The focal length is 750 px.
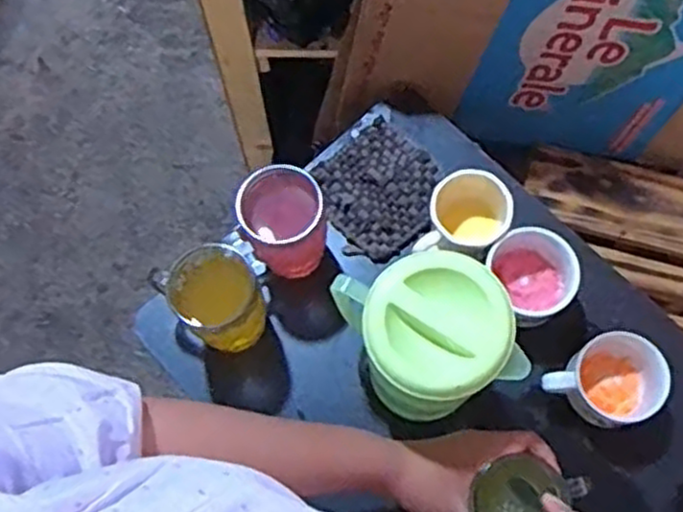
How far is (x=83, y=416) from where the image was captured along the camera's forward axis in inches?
15.79

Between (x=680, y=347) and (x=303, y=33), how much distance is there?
525 millimetres

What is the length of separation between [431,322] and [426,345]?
0.017 m

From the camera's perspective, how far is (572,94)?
844mm

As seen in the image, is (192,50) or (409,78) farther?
(192,50)

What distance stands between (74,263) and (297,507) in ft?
4.387

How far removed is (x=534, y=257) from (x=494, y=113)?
22.3 centimetres

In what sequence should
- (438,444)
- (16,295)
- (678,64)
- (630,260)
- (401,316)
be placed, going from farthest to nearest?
(16,295) > (630,260) > (678,64) > (438,444) > (401,316)

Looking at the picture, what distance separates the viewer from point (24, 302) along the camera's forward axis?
1565 mm

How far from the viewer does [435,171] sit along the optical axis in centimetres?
77.7

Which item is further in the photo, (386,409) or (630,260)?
(630,260)

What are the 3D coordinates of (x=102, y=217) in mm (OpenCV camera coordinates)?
(-505, -82, 1602)

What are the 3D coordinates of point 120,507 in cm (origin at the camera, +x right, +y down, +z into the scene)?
(-8.2, 9.4, 28.2)

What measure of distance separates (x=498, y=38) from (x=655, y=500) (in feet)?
1.577

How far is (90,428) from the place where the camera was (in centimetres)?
39.8

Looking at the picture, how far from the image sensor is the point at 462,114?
87.9 cm

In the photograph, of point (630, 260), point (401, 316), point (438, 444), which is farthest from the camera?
point (630, 260)

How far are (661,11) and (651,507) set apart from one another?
1.592 ft

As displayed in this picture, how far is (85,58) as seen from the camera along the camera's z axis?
5.505 ft

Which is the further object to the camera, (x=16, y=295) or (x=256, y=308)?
(x=16, y=295)

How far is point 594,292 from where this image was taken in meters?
0.748

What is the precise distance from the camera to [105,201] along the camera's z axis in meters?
1.617

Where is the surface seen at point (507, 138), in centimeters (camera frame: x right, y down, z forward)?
(20.7, -14.6, 91.9)
